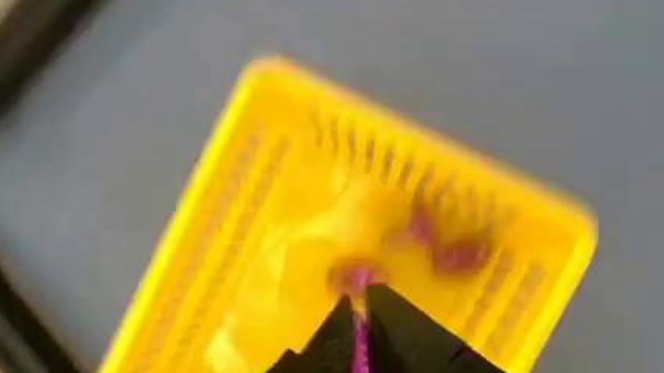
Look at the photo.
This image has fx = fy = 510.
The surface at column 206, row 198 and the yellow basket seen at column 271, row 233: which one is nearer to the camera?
The surface at column 206, row 198

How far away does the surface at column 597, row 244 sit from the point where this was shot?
Around 19.7 cm

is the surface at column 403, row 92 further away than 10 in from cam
No

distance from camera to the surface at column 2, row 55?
Around 22.1 cm

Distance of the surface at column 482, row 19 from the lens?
Around 20.9 cm

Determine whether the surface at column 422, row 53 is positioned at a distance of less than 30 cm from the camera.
Yes

